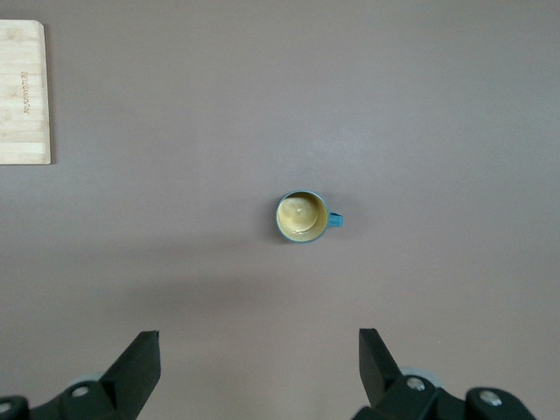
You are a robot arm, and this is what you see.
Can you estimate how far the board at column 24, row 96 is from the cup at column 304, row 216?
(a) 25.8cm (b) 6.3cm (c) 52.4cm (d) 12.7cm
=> (c)
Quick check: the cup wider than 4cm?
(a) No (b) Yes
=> (b)
